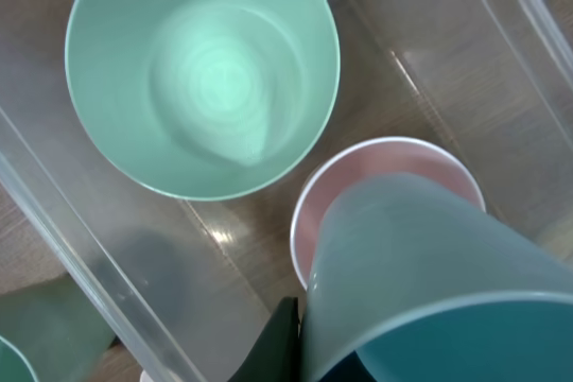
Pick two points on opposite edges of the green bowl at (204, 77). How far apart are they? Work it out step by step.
Real size ≈ 11.9 cm
Edge pixels: (72, 100), (334, 100)
Size in pixels = 334 - 72 = 262 px
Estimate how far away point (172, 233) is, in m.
0.222
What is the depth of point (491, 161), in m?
0.216
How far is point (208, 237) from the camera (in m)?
0.222
